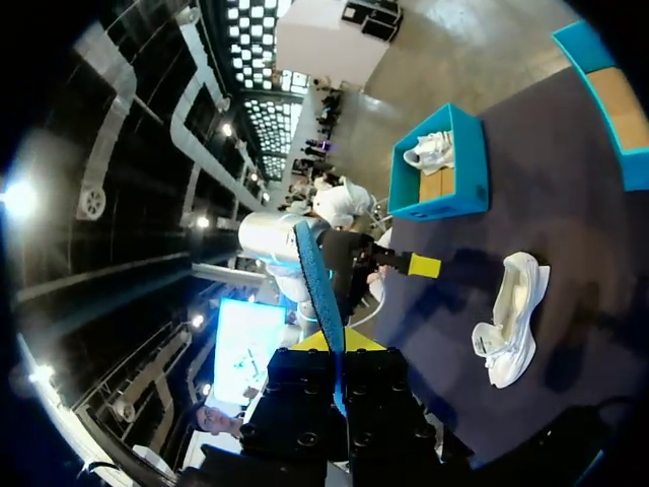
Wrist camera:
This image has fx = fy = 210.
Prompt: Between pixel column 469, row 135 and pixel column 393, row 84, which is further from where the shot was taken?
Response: pixel column 393, row 84

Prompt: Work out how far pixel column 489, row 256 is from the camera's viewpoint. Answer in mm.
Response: 456 mm

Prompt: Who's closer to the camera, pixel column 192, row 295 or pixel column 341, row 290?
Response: pixel column 341, row 290

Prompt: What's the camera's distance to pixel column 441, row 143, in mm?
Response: 553 mm

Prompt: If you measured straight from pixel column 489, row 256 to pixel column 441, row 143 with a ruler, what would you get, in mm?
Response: 368 mm

